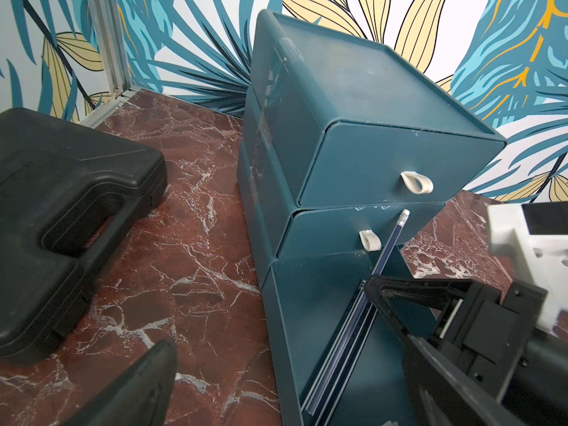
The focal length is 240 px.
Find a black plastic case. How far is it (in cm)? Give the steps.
Location: (44, 177)
Edge pixels: (57, 118), (57, 347)
Span in the image = 347 - 118 = 229 px
Physical span ≈ 24.8 cm
Distance = focal length · physical span / span in the image = 240 · 24.8 / 229 = 26.0 cm
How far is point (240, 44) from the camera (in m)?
0.476
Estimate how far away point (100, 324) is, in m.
0.235
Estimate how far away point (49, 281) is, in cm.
19.2
